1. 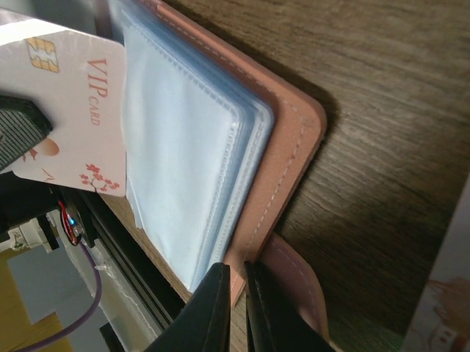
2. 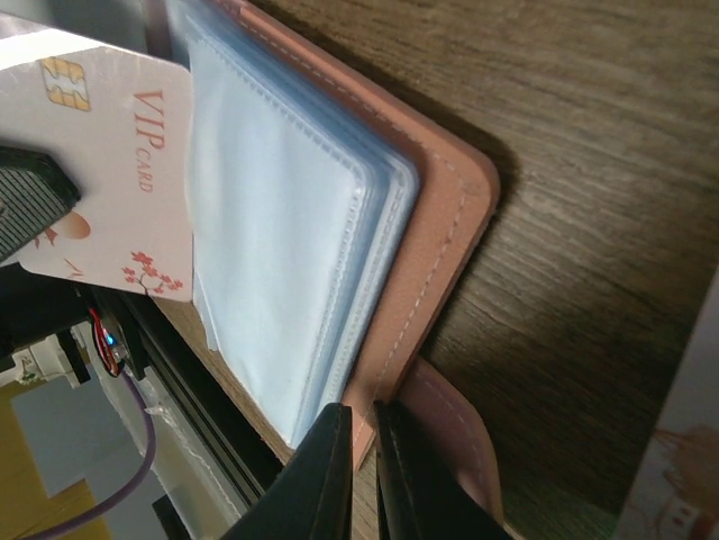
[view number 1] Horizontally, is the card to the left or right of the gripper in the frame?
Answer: left
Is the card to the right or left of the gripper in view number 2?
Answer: left
